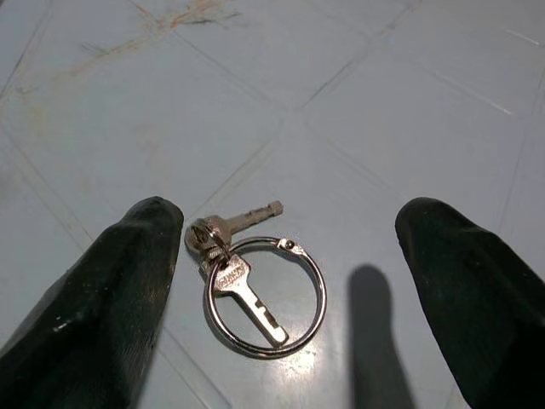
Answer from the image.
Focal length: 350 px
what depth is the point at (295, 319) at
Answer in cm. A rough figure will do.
Maybe 11 cm.
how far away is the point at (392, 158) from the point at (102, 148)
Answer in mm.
approx 126 mm
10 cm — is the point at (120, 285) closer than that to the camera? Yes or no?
Yes
